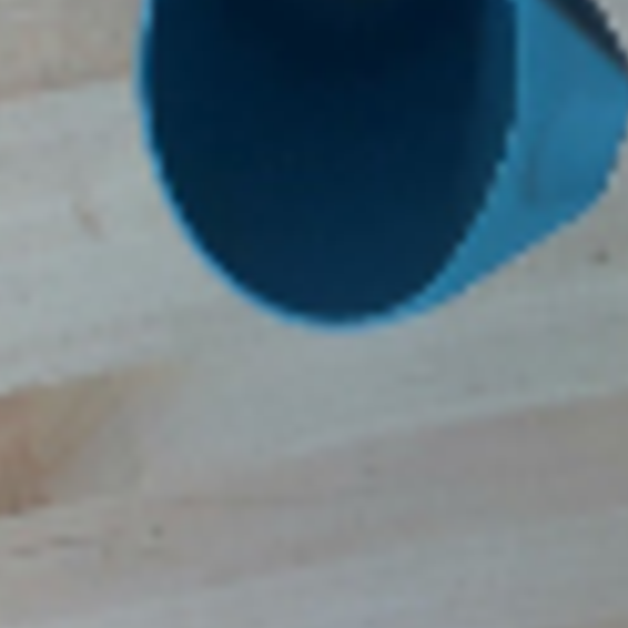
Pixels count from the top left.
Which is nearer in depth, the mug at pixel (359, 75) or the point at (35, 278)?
the mug at pixel (359, 75)

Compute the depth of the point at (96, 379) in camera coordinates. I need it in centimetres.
38.6 cm

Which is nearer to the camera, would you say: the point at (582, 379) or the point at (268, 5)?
the point at (268, 5)

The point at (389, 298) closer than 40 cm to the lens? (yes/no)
yes

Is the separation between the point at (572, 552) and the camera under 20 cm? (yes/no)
no

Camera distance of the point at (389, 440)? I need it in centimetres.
39.3 cm

